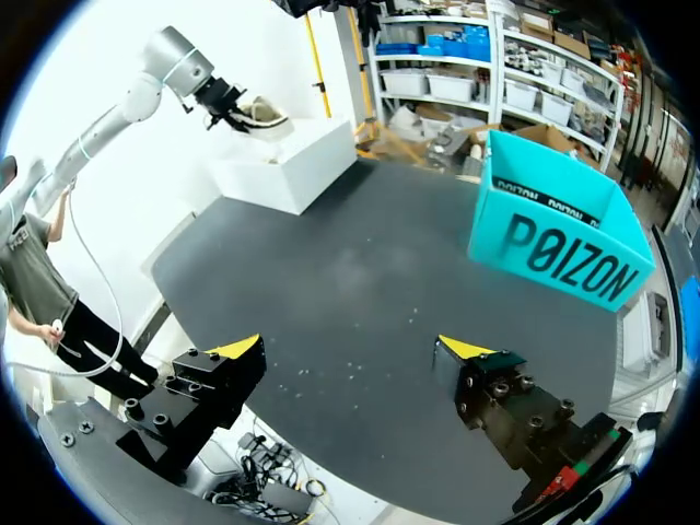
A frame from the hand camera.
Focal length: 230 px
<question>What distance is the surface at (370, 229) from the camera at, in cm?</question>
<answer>Estimated at 47.3 cm.</answer>
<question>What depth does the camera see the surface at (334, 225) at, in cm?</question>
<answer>That's 49.8 cm.</answer>
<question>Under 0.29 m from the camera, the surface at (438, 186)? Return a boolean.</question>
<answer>false</answer>
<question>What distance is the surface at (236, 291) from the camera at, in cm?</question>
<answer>That's 42.6 cm.</answer>
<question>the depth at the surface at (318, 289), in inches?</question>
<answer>Depth: 15.7 in.</answer>
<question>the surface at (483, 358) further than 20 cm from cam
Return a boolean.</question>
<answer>false</answer>
